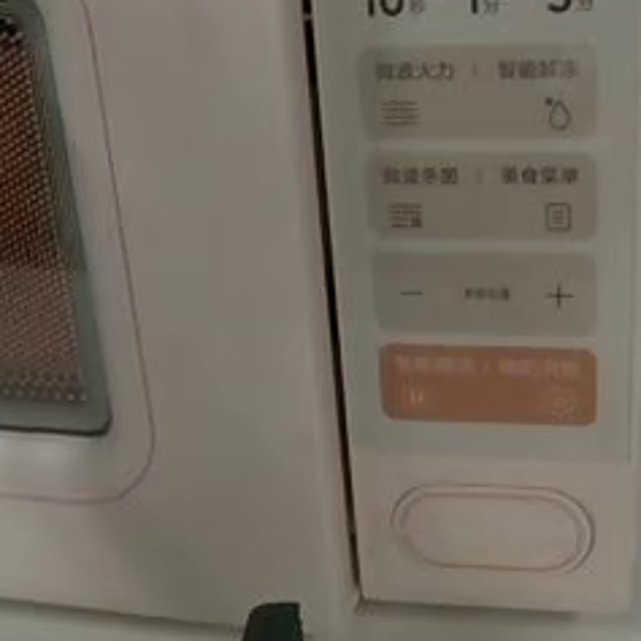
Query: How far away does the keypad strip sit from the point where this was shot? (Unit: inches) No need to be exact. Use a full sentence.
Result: The z-distance from the camera to the keypad strip is 11 inches.
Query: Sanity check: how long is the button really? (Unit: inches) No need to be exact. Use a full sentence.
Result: Along its longest axis, the button measures 2 inches.
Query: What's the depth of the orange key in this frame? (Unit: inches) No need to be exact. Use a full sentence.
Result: From the lens, the orange key is about 11 inches away.
